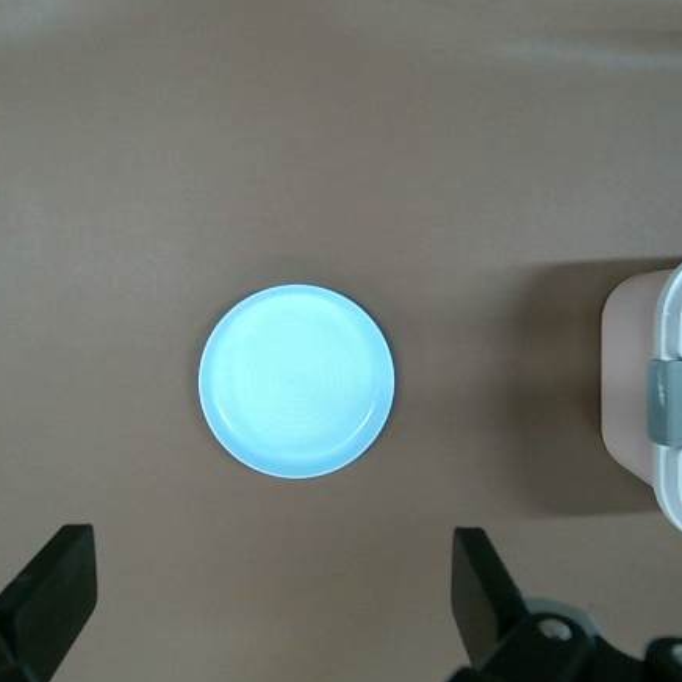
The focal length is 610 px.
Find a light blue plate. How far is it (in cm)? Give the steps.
Position in the image: (297, 363)
Opposite edges: (199, 381), (393, 381)
Size in pixels = 393 - 199 = 194 px
True size ≈ 18.6 cm
Depth = focal length × true size / size in pixels = 610 × 18.6 / 194 = 58.5 cm
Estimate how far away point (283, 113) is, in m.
0.574
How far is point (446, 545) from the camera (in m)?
0.614
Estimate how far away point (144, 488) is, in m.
0.599
